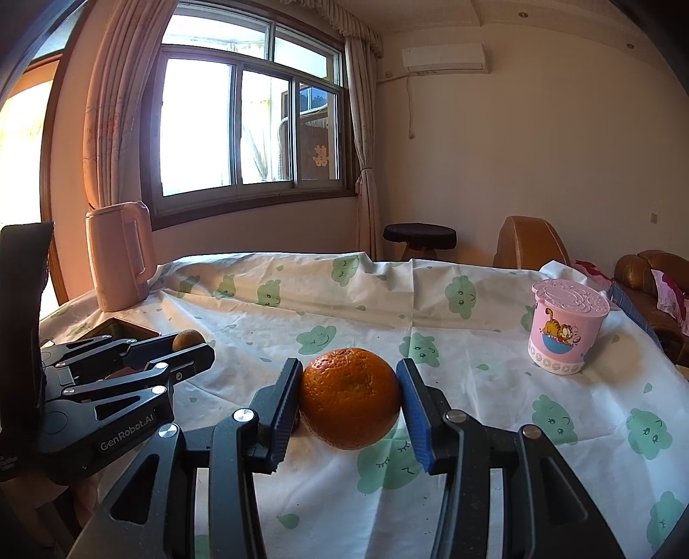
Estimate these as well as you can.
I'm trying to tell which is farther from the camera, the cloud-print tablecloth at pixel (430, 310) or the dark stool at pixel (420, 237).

The dark stool.

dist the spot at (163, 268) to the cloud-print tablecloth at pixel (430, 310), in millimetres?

552 millimetres.

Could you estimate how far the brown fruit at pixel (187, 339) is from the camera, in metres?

0.159 metres.

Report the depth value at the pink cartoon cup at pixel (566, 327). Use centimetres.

19.9 centimetres.

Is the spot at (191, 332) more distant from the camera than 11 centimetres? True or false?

True.

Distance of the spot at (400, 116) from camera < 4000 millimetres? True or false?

True.

